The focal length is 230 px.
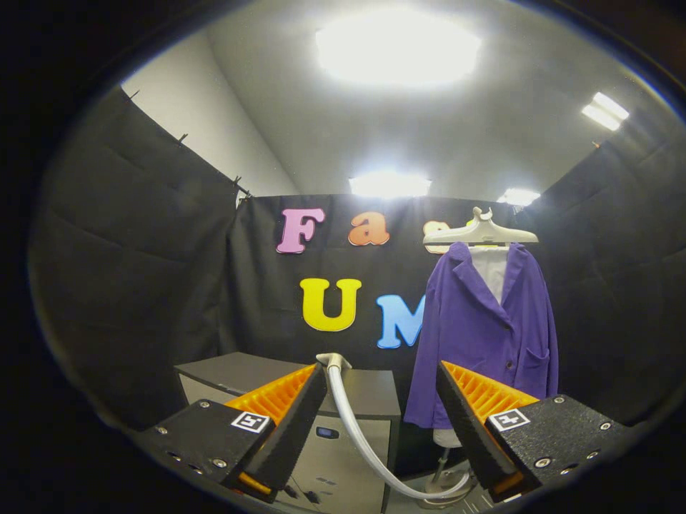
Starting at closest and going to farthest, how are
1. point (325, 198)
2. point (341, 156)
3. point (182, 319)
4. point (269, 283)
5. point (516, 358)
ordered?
point (516, 358)
point (182, 319)
point (269, 283)
point (325, 198)
point (341, 156)

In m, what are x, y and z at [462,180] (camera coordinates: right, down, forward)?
(1.495, -1.166, 2.583)

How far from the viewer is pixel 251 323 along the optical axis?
1086mm

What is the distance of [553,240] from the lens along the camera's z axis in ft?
2.823

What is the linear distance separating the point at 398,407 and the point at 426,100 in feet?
7.035

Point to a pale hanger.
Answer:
(480, 232)

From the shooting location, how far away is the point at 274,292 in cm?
115.4

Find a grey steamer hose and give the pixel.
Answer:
[354,430]

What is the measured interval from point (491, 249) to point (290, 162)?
93.35 inches

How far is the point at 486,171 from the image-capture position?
2.305 metres

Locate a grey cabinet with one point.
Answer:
[359, 392]

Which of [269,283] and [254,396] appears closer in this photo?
[254,396]

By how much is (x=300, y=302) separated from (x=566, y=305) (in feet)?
4.298

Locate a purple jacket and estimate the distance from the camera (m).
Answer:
(487, 328), 0.487 m

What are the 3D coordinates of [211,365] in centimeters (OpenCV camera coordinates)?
(-38.0, 33.1, 51.0)

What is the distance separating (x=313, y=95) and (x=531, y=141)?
7.123 feet

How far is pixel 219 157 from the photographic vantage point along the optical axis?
1246 millimetres

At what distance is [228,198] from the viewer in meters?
1.250

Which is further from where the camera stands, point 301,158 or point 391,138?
point 301,158

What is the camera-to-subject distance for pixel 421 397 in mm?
480

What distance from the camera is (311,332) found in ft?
3.527
